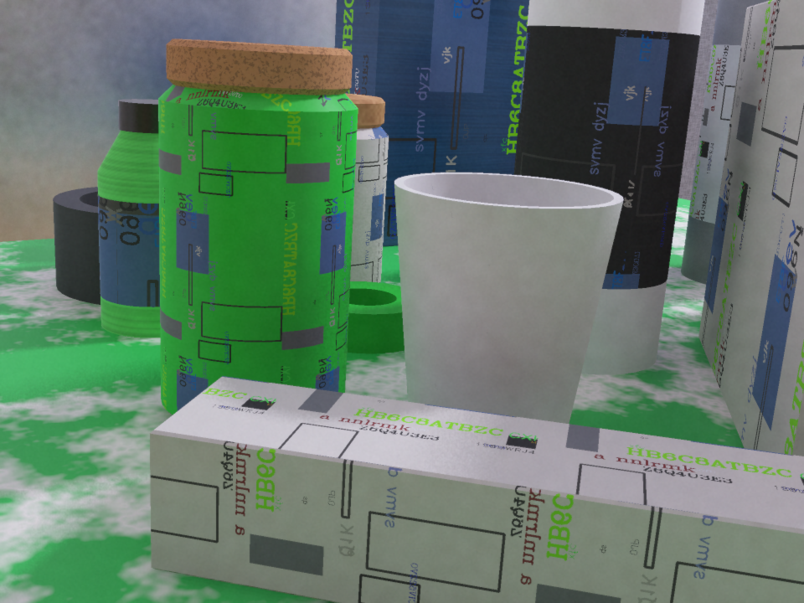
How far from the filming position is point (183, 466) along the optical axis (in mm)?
243

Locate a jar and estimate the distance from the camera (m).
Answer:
[255,215], 0.311 m

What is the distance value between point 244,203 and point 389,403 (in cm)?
8.7

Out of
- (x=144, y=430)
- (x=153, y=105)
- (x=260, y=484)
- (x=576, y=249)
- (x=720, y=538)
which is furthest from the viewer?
(x=153, y=105)

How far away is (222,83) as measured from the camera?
30.3 cm

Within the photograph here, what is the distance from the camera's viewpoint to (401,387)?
400 millimetres

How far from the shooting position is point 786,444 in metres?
0.294

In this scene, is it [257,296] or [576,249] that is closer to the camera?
[576,249]

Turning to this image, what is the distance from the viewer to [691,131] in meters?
4.034

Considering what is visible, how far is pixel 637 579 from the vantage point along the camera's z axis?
0.223 metres

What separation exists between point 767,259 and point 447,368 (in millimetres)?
134

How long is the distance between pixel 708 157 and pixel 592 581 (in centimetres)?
44.0

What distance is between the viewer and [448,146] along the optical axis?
68.1 centimetres

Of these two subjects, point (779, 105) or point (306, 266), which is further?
point (779, 105)

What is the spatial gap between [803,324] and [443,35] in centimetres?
42.3

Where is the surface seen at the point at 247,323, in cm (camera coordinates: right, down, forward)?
(-5.2, 0.7, 32.0)

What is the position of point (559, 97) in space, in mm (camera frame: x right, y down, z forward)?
(67, -87, 408)

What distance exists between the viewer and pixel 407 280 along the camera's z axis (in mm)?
308
